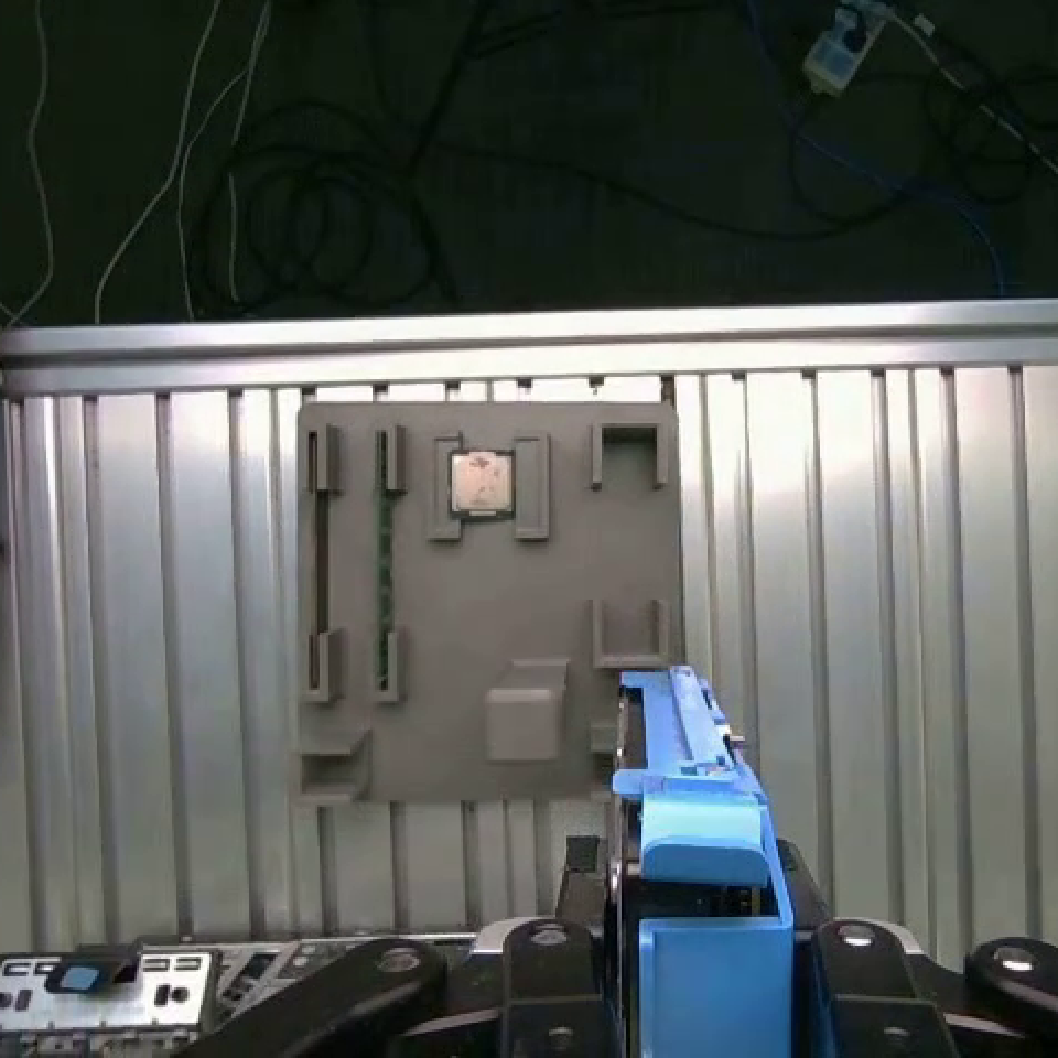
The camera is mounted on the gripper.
How long would a straight line from the grey fixture plate located at 486,664 to the ribbed worktop located at 990,664 be?
Answer:
Around 28.6 centimeters.
